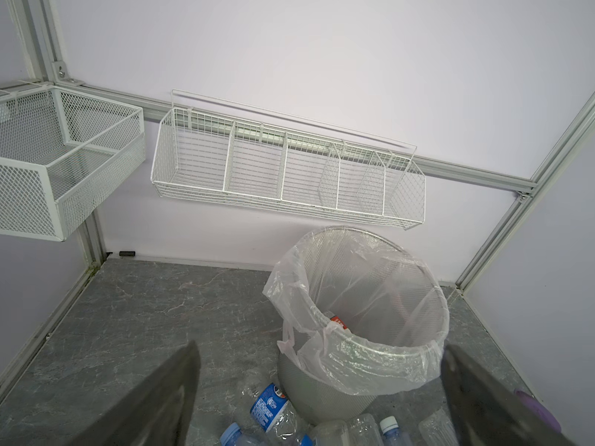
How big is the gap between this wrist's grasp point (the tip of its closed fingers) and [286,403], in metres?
0.436

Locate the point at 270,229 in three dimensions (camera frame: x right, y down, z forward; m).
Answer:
(-0.074, 0.018, 0.735)

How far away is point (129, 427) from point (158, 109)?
22.70 inches

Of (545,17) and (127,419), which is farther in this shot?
(545,17)

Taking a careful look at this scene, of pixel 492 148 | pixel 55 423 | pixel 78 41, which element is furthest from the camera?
pixel 492 148

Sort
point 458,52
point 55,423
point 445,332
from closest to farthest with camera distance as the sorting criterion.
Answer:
point 445,332, point 55,423, point 458,52

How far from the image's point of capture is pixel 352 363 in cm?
30.2

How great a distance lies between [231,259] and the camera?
778mm

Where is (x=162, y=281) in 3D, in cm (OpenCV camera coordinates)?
(-34.2, 14.0, 66.8)

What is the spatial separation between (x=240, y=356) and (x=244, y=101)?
1.683ft

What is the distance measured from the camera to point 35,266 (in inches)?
20.90

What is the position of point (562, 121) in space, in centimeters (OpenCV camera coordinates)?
(71.1, -25.5, 62.2)

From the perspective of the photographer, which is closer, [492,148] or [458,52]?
[458,52]

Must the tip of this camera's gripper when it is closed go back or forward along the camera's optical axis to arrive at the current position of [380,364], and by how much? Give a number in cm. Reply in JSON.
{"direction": "forward", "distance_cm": 20.5}

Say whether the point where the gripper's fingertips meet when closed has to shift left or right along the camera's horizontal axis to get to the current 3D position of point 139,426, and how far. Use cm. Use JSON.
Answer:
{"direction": "left", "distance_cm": 4.6}

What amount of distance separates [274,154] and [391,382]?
488 mm

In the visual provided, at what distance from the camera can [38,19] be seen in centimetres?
44.1

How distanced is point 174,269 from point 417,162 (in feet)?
2.307

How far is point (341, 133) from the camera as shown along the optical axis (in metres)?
0.593

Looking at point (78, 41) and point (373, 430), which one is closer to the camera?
point (373, 430)

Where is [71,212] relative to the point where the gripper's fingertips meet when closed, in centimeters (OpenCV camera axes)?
(-30.2, -6.3, 25.7)

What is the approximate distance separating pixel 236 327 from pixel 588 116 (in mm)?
1030

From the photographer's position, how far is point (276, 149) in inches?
23.81

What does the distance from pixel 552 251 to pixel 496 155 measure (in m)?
0.302

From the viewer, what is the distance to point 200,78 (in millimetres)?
514

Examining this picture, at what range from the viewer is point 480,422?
2.82 inches

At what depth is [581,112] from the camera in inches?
24.03
